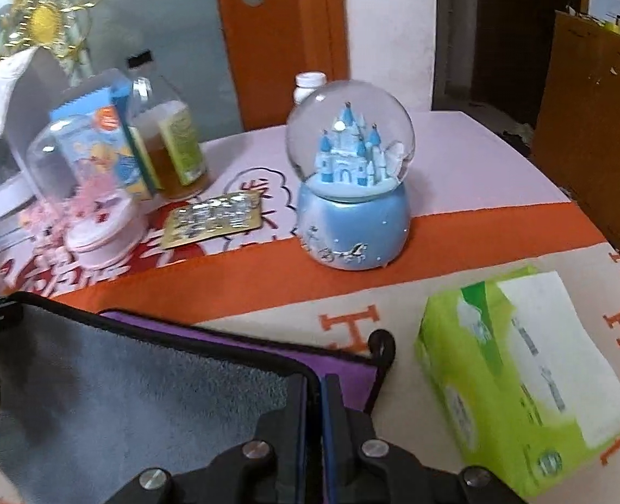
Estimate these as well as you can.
The camera depth at the spot at pixel column 387, row 175 is 25.0 cm.
The estimated distance from the spot at pixel column 152, row 153 to the spot at pixel column 236, row 117 is 24.9 cm.
In this image, the depth of the spot at pixel column 152, row 153 is roughly 35.1 cm.
Of the two, the spot at pixel column 200, row 36 and the spot at pixel column 490, row 65, the farther is the spot at pixel column 490, row 65.
Seen from the camera, of the spot at pixel column 459, row 49 and the spot at pixel column 236, row 117 the further one is the spot at pixel column 459, row 49.
From the lens, the spot at pixel column 185, row 370 is about 15.3 cm away.
